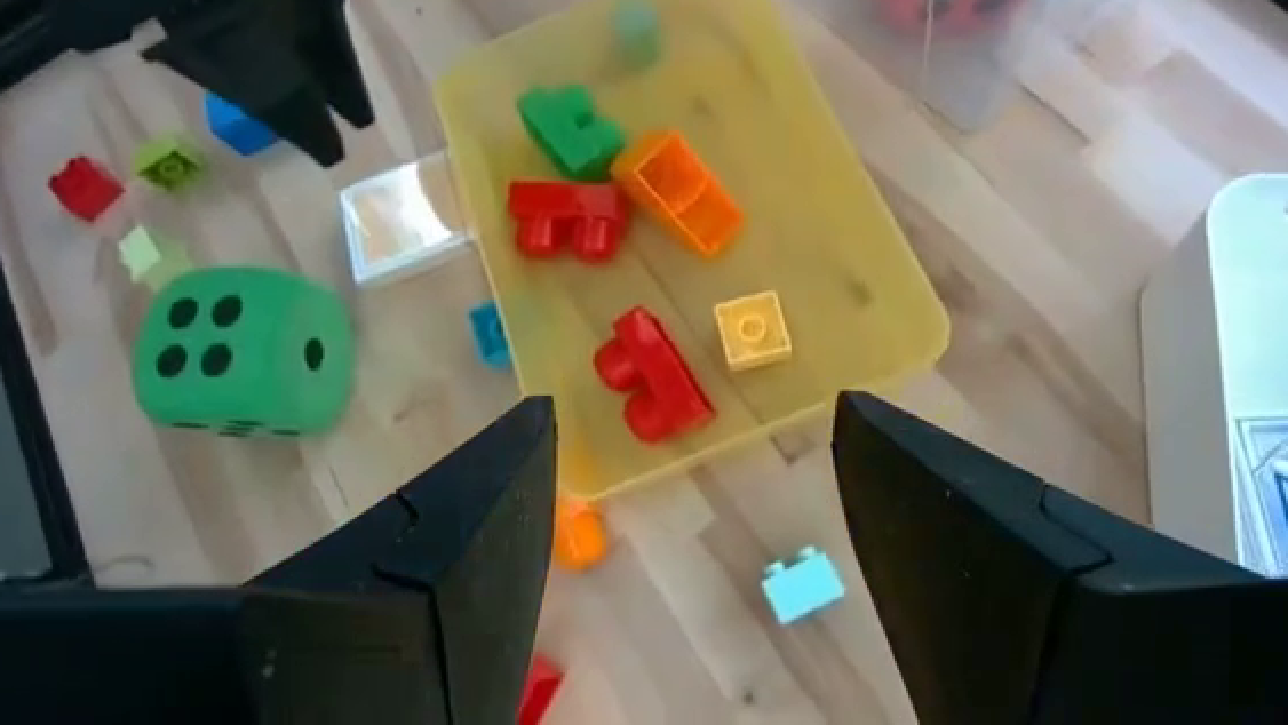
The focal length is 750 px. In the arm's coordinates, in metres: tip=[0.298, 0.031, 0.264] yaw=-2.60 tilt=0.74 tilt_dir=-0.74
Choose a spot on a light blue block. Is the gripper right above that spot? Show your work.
Light blue block: pixel (804, 586)
Where the gripper would land: (805, 535)
Error right in the image ~ -0.001 m
Error up in the image ~ -0.023 m
Image right, in the arm's axes = (cos(yaw), sin(yaw)) = (cos(-2.60), sin(-2.60)) = (-0.857, -0.516)
Image up, in the arm's axes = (-sin(yaw), cos(yaw)) = (0.516, -0.857)
Move = error right * image right + error up * image up = -0.001 * (-0.857, -0.516) + (-0.023) * (0.516, -0.857) = (-0.011, 0.020) m
Target = tip + move = (0.298, 0.031) + (-0.011, 0.020) = (0.287, 0.051) m
Length of the move = sqrt((-0.011)**2 + 0.020**2) = 0.023 m
Lined up (within 0.02 m)? 0.023 >= 0.02, so no
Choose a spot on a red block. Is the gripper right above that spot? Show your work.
Red block: pixel (639, 367)
Where the gripper would land: (805, 535)
Error right in the image ~ -0.074 m
Error up in the image ~ 0.079 m
Image right, in the arm's axes = (cos(yaw), sin(yaw)) = (cos(-2.60), sin(-2.60)) = (-0.857, -0.516)
Image up, in the arm's axes = (-sin(yaw), cos(yaw)) = (0.516, -0.857)
Move = error right * image right + error up * image up = -0.074 * (-0.857, -0.516) + 0.079 * (0.516, -0.857) = (0.104, -0.030) m
Target = tip + move = (0.298, 0.031) + (0.104, -0.030) = (0.402, 0.001) m
Length of the move = sqrt(0.104**2 + (-0.030)**2) = 0.108 m
Lined up (within 0.02 m)? 0.108 >= 0.02, so no
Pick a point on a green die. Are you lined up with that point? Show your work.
Green die: pixel (243, 346)
Where the gripper would land: (805, 535)
Error right in the image ~ -0.257 m
Error up in the image ~ 0.086 m
Image right, in the arm's axes = (cos(yaw), sin(yaw)) = (cos(-2.60), sin(-2.60)) = (-0.857, -0.516)
Image up, in the arm's axes = (-sin(yaw), cos(yaw)) = (0.516, -0.857)
Move = error right * image right + error up * image up = -0.257 * (-0.857, -0.516) + 0.086 * (0.516, -0.857) = (0.265, 0.059) m
Target = tip + move = (0.298, 0.031) + (0.265, 0.059) = (0.563, 0.090) m
Length of the move = sqrt(0.265**2 + 0.059**2) = 0.271 m
Lined up (within 0.02 m)? 0.271 >= 0.02, so no
